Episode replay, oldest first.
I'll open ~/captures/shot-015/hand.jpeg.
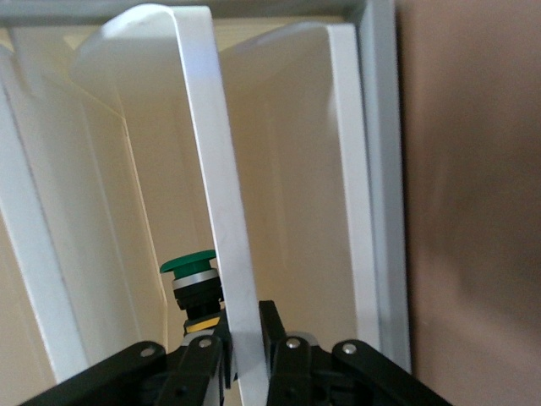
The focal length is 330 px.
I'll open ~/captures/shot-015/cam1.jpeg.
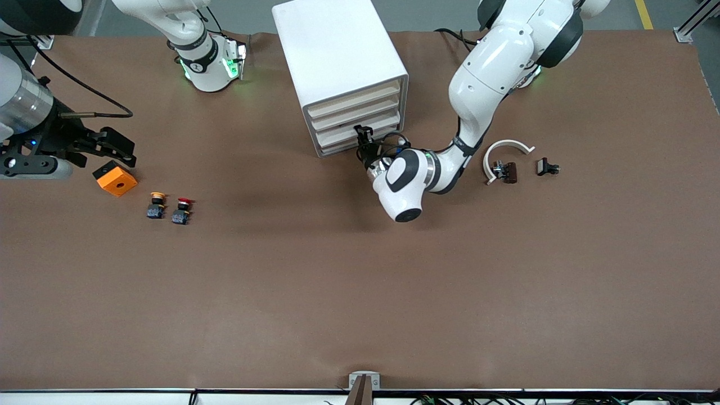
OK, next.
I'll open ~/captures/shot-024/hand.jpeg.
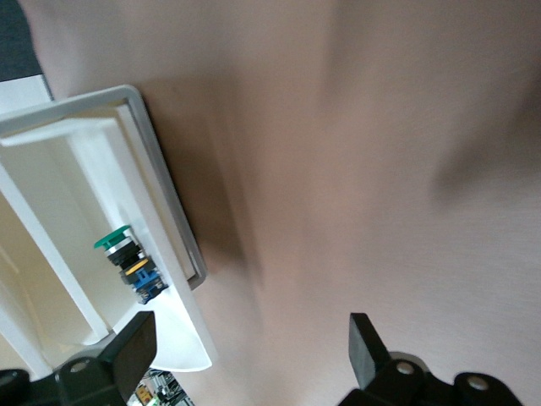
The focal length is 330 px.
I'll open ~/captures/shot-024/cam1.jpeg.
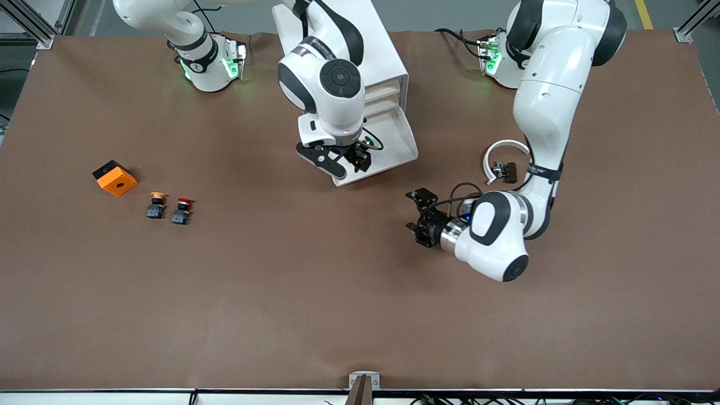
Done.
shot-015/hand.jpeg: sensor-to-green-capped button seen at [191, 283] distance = 20 centimetres
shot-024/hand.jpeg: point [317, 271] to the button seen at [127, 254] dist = 19 centimetres
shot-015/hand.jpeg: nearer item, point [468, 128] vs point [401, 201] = point [468, 128]
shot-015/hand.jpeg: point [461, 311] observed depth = 14 centimetres
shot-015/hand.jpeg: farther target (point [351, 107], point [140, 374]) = point [351, 107]
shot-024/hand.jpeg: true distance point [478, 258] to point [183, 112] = 28 centimetres
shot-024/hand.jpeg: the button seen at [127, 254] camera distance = 33 centimetres
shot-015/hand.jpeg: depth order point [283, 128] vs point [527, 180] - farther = point [283, 128]
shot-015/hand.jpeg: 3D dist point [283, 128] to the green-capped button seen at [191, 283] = 12 centimetres
